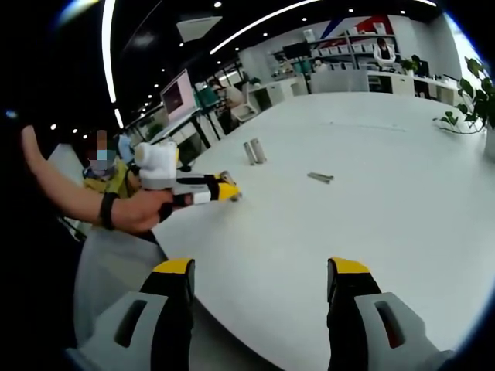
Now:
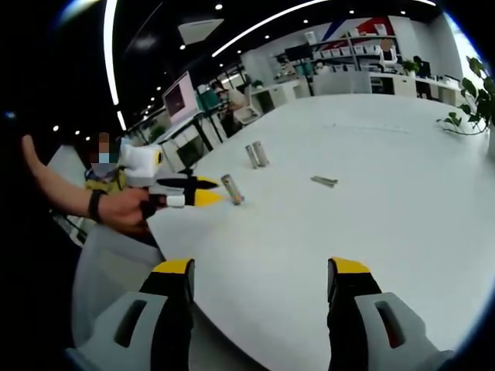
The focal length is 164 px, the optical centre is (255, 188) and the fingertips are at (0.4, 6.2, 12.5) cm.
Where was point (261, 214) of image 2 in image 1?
[259, 212]
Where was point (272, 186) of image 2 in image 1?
[270, 183]
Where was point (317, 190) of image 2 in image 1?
[313, 187]
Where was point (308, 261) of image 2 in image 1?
[306, 260]
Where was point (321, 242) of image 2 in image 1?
[318, 240]
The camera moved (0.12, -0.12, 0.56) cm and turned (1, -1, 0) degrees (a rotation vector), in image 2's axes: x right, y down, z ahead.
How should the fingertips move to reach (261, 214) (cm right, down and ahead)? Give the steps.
Match in image 1: (259, 212)
Lens distortion: small
With the camera's turn undone = (259, 212) rotated by (-1, 1, 0) degrees = (262, 215)
Parallax in x = 262 − 261 = 1 px, too small to triangulate
Estimated depth ≈ 28.5 cm
Right of the camera = (x − centre x) × depth / focal length = (261 − 255) × 28.5 / 164 = 1.0 cm
Down from the camera = (y − centre y) × depth / focal length = (214 − 188) × 28.5 / 164 = 4.5 cm
From the fingertips = (right, down, depth) − fingertips = (1.0, 4.5, 28.5) − (0.4, 6.2, 12.5) = (0.6, -1.7, 16.0) cm
If I closed now, would that point be between the fingertips? no
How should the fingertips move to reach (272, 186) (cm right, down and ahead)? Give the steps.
Match in image 1: (270, 183)
Lens distortion: small
With the camera's turn undone = (270, 183) rotated by (-1, 1, 0) degrees = (273, 186)
Parallax in x = 273 − 272 = 1 px, too small to triangulate
Estimated depth ≈ 33.7 cm
Right of the camera = (x − centre x) × depth / focal length = (272 − 255) × 33.7 / 164 = 3.5 cm
Down from the camera = (y − centre y) × depth / focal length = (186 − 188) × 33.7 / 164 = -0.4 cm
From the fingertips = (right, down, depth) − fingertips = (3.5, -0.4, 33.7) − (0.4, 6.2, 12.5) = (3.1, -6.6, 21.2) cm
If I closed now, would that point be between the fingertips? no
